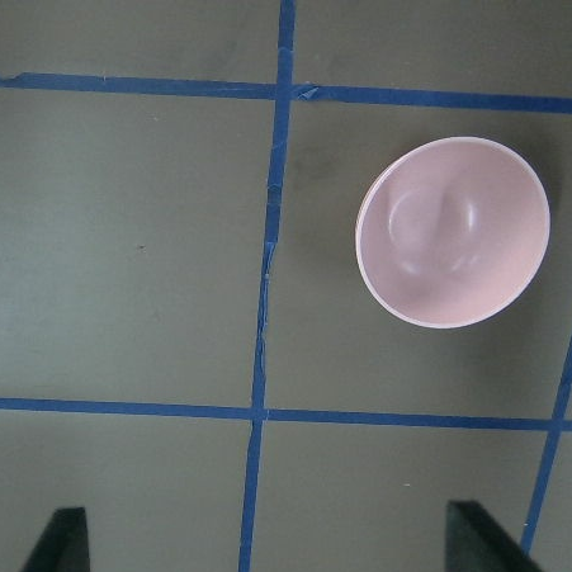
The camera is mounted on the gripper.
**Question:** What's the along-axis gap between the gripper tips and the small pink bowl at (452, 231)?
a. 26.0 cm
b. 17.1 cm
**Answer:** a

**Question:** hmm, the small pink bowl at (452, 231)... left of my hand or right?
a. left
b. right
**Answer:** b

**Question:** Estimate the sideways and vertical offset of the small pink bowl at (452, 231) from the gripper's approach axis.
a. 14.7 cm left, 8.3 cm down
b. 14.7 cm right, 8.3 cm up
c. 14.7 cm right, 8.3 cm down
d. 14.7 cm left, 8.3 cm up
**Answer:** b

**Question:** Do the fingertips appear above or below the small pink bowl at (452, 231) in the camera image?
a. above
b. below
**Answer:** b

